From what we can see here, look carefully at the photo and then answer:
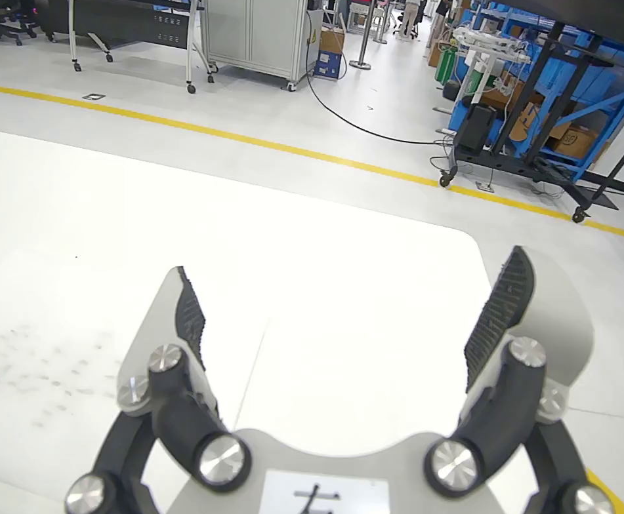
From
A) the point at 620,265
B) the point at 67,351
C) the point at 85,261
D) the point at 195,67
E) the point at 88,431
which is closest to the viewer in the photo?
the point at 88,431

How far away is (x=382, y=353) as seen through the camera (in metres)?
0.330

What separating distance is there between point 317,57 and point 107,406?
4346 mm

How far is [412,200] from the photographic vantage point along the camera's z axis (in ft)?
6.361

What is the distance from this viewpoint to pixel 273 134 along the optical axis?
7.744 feet

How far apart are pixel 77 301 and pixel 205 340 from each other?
14.2 centimetres

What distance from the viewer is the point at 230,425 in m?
0.265

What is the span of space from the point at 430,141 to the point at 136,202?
2.798m

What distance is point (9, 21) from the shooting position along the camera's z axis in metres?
3.147

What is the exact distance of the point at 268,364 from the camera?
0.306 m

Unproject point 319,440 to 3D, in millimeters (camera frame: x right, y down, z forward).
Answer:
(8, 155, 266)

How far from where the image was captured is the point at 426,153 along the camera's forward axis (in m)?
2.519

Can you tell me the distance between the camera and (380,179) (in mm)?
2094

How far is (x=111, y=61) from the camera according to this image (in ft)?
9.633

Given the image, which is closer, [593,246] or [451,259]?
[451,259]

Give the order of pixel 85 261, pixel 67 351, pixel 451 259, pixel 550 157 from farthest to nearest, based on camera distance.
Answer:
pixel 550 157 → pixel 451 259 → pixel 85 261 → pixel 67 351

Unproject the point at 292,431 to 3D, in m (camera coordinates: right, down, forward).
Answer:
(-0.015, 0.148, 0.267)

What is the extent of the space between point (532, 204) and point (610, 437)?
5.204 feet

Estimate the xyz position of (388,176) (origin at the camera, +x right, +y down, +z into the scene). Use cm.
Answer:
(54.2, -56.8, 213.1)

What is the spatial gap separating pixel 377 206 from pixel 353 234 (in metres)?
1.456

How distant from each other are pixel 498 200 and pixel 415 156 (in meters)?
0.722

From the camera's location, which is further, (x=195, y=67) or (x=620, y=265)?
(x=195, y=67)

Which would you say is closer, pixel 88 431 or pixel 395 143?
pixel 88 431
